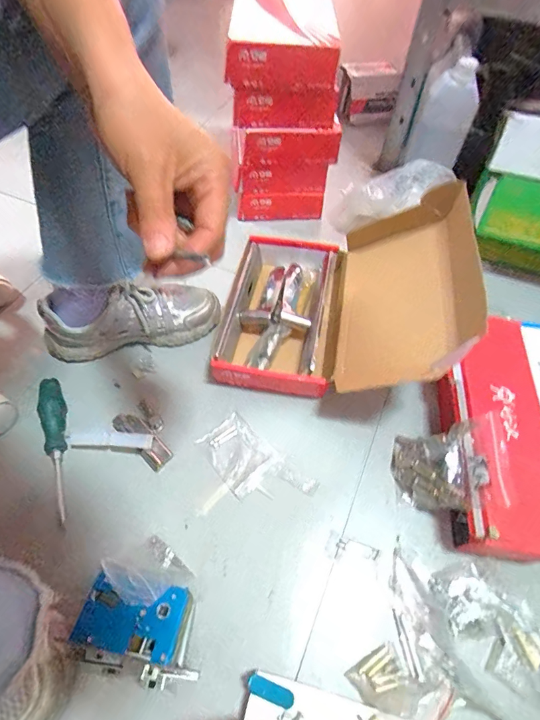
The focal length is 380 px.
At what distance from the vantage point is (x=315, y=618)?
40.1 cm

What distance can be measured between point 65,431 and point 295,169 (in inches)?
21.36

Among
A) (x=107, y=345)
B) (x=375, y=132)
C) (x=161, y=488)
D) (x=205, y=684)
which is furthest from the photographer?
(x=375, y=132)

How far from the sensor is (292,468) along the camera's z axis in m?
0.476

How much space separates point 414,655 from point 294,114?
0.699m

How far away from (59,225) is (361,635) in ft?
1.737

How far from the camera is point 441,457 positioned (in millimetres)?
445

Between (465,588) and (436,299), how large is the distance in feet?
1.068

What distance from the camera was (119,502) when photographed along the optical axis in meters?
0.452

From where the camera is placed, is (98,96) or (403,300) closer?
(98,96)

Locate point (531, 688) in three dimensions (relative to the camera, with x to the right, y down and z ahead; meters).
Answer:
(0.248, 0.312, 0.365)

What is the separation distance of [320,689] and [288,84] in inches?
28.49

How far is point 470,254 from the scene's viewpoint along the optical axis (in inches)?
17.31

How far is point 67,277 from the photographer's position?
45.0cm

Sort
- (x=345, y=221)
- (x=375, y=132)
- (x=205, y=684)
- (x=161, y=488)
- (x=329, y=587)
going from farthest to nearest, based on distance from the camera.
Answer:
1. (x=375, y=132)
2. (x=345, y=221)
3. (x=161, y=488)
4. (x=329, y=587)
5. (x=205, y=684)

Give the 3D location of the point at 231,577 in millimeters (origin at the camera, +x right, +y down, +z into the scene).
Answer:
(-42, 237, 419)

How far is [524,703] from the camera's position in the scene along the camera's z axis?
14.20 inches

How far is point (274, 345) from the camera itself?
55.4cm

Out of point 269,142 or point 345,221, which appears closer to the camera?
point 269,142

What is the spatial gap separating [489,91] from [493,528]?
0.875 meters

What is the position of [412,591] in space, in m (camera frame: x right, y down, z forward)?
(0.149, 0.242, 0.402)

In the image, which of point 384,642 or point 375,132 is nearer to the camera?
point 384,642

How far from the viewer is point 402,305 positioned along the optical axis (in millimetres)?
544
